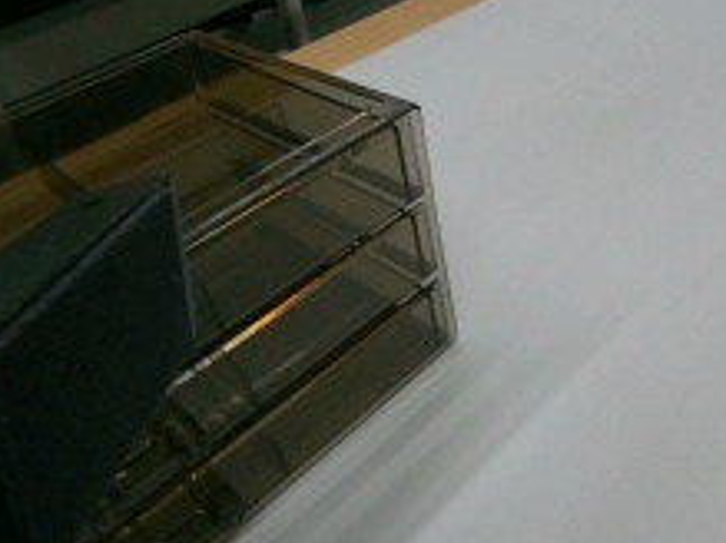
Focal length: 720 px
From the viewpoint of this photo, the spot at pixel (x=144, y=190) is 9.0cm away.
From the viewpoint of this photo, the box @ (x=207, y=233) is 19.1cm away.
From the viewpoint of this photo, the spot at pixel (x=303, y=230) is 21.2cm away.
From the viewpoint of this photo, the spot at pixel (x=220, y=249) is 19.7cm away.
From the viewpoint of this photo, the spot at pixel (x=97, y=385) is 7.9cm away.
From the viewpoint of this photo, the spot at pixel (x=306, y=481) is 24.9cm away.
